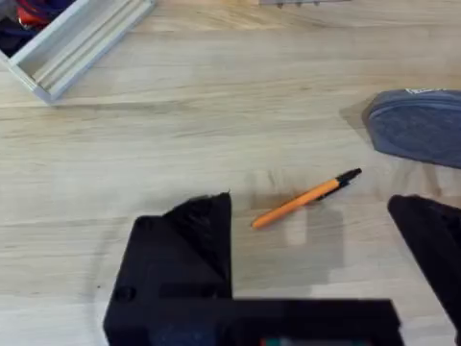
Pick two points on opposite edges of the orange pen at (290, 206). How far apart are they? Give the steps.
Real span ≈ 14.9 cm
Edge pixels: (252, 227), (361, 170)
Apparent span = √((361 - 252)² + (227 - 170)²) = 123 px
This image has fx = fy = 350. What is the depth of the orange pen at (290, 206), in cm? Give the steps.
Distance from the camera = focal length · real span / apparent span = 350 · 14.9 / 123 = 42.4 cm
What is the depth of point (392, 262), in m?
0.415
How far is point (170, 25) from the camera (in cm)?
44.2
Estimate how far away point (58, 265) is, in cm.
39.3
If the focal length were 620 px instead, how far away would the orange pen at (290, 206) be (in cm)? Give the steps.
Distance from the camera = focal length · real span / apparent span = 620 · 14.9 / 123 = 75.1 cm
